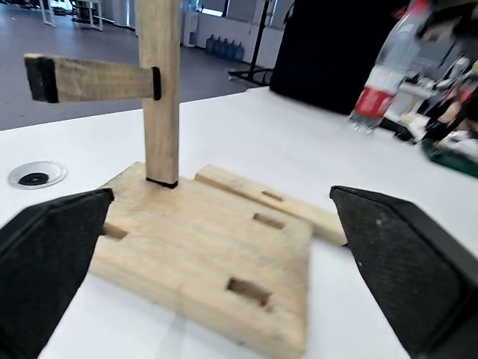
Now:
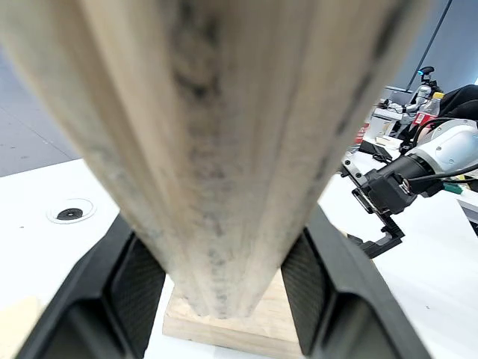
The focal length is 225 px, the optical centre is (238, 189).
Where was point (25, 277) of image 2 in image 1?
out of view
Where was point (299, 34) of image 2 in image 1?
out of view
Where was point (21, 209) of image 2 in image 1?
out of view
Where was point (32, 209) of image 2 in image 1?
out of view
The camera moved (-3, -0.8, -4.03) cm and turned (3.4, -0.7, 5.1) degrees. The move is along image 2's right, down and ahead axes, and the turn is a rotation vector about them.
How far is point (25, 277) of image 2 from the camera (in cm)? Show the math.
Match in image 1: out of view, so can't triangulate
Depth by eye ≈ 22.3 cm
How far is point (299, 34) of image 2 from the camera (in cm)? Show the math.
Match in image 1: out of view, so can't triangulate
Depth by eye ≈ 3.0 cm
